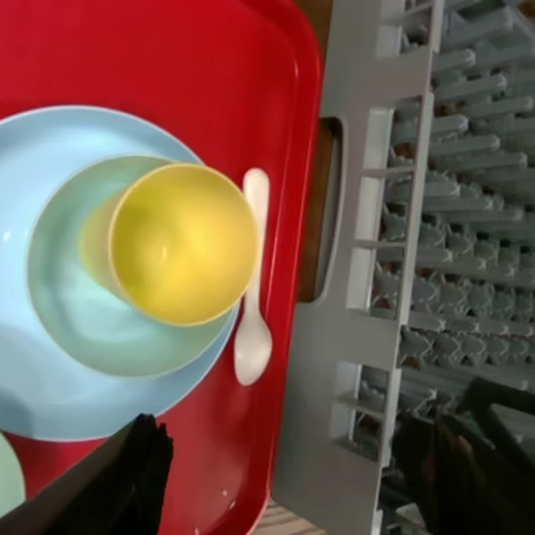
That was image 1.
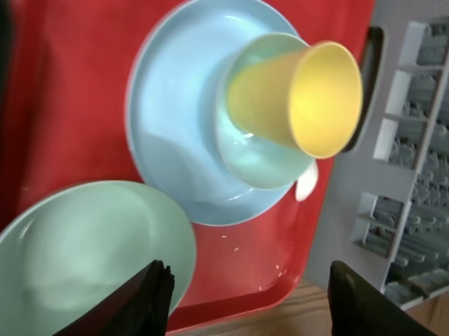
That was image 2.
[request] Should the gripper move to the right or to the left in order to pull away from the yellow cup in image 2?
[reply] Left.
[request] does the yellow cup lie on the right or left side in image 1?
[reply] Left.
